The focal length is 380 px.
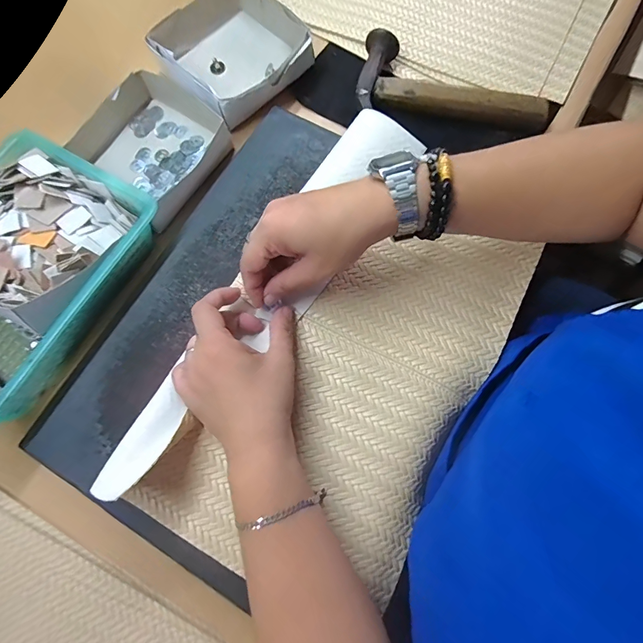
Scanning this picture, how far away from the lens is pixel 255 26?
1.504 ft

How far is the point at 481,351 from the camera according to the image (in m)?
0.33

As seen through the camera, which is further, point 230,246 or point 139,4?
point 139,4

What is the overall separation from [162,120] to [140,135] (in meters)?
0.03

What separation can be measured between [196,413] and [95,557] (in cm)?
14.6

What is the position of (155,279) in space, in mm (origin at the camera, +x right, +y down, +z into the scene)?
(-156, -40, 362)

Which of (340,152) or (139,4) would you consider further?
(139,4)

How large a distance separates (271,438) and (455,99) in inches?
15.01

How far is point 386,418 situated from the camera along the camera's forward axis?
31.6 cm

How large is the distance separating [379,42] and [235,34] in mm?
176

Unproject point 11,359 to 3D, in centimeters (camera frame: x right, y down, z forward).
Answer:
(-29.7, 3.7, 36.9)

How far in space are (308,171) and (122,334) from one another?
23.7cm

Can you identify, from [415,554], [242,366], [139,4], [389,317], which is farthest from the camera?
[139,4]

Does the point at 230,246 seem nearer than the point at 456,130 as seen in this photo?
Yes

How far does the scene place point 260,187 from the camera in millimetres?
383

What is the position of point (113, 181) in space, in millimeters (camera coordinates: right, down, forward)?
(-188, -127, 348)

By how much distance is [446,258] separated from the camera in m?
0.35

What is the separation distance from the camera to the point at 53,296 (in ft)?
1.03

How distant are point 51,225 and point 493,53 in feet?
1.62

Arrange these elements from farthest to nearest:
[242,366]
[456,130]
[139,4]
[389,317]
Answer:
[139,4]
[456,130]
[389,317]
[242,366]

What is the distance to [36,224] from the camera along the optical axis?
339 millimetres

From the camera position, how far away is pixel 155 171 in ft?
1.37

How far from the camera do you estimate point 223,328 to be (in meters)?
0.29
